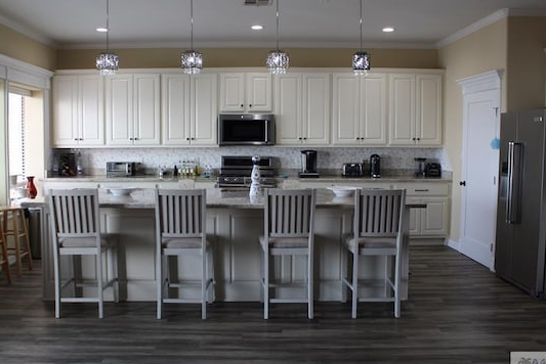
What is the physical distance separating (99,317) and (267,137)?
3678 mm

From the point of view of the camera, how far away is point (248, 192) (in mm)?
5214

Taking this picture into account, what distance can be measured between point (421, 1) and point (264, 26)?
6.36 feet

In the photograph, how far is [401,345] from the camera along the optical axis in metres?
3.66

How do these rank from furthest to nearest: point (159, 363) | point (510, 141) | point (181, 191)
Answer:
point (510, 141)
point (181, 191)
point (159, 363)

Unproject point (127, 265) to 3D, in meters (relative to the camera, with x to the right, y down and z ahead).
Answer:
(-1.32, 0.75, 4.54)

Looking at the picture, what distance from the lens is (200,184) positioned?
699 cm

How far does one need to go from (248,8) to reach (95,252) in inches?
118

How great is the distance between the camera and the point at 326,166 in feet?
24.9

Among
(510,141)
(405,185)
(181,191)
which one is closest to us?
(181,191)

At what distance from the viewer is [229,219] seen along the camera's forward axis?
4.48 m

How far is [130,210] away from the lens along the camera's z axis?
4.48m

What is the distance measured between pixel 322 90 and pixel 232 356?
457 centimetres

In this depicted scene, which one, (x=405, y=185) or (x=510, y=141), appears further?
(x=405, y=185)

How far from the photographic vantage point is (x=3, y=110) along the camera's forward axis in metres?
5.68

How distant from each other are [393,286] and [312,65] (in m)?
4.06

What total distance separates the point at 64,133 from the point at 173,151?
157cm

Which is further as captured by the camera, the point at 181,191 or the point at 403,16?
the point at 403,16

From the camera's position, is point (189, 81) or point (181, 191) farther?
point (189, 81)

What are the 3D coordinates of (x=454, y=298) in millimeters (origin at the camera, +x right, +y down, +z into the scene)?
(1685, 1080, 4769)

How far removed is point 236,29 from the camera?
6406 millimetres

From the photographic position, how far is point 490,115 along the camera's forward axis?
19.4 feet

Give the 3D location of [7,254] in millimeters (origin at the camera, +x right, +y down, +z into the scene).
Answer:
(-2908, 791, 5467)
